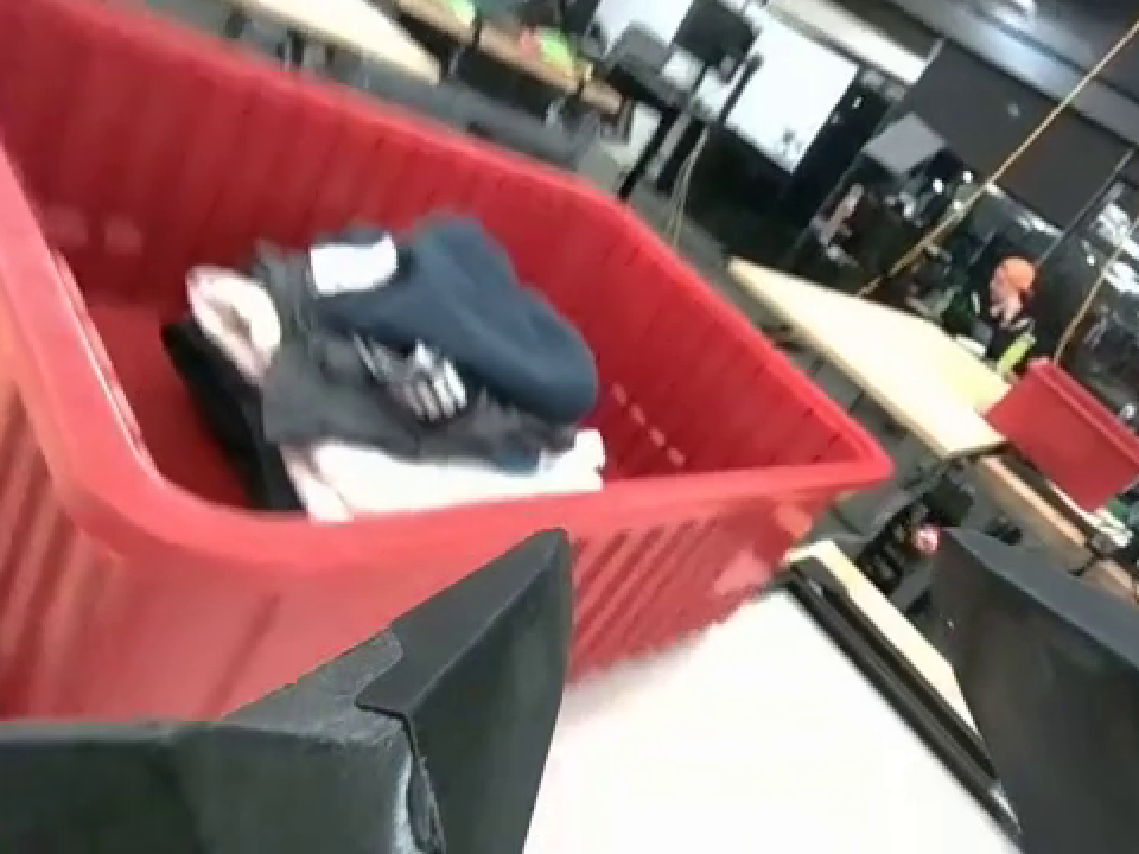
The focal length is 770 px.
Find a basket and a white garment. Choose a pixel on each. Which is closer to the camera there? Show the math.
Basket: pixel (1059, 425), depth ≈ 225.9 cm
White garment: pixel (352, 482), depth ≈ 41.5 cm
Compare the depths: 41.5 < 225.9
Closer: white garment
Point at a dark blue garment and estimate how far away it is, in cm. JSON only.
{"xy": [456, 304], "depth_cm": 48.5}
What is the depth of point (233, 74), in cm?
50.0
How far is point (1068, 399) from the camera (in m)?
2.25
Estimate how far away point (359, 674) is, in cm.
6.6
